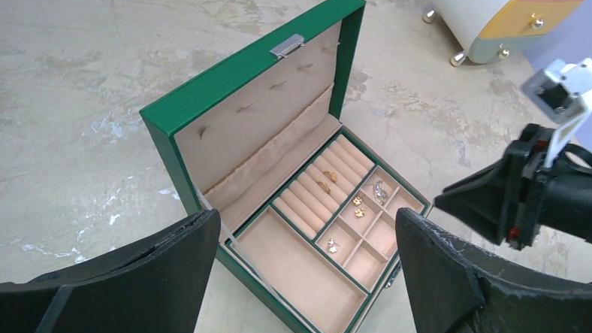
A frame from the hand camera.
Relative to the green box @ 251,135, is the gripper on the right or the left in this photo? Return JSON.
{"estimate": "right"}
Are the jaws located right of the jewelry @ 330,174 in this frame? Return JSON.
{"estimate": false}
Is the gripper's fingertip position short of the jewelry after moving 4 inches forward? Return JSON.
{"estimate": true}
